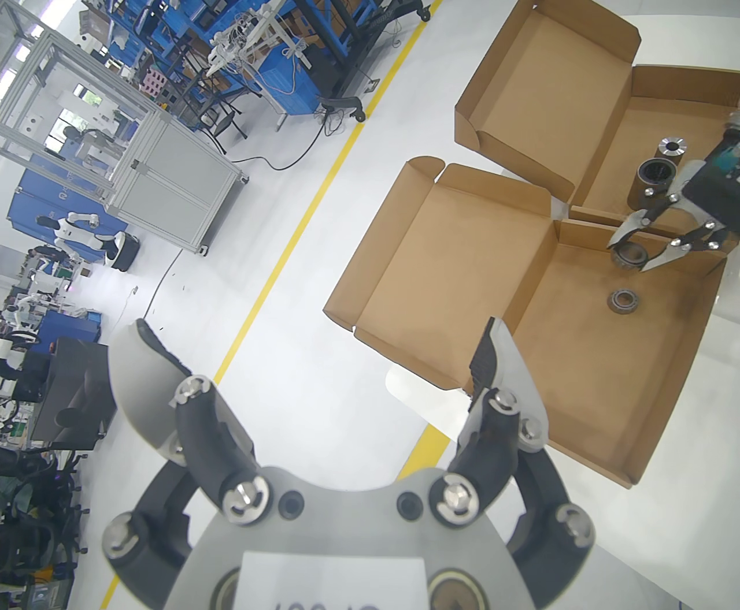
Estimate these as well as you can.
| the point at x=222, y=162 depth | 2.44 m |
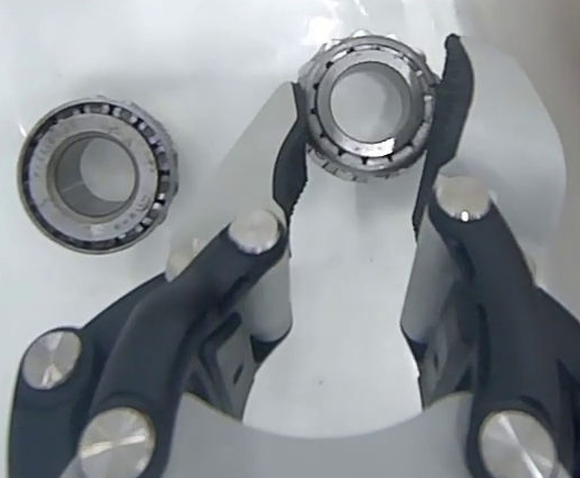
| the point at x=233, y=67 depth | 0.14 m |
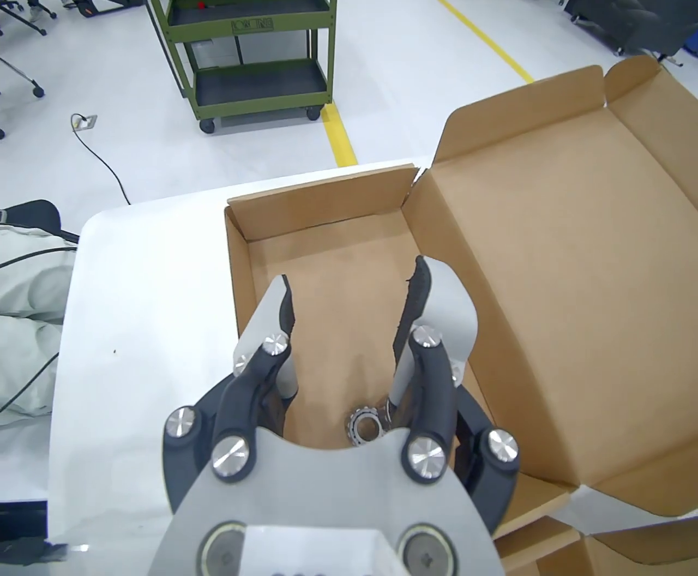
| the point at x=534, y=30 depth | 1.88 m |
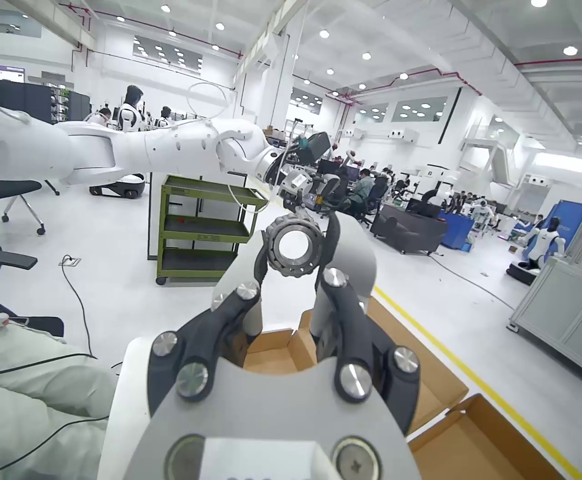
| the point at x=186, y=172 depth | 0.47 m |
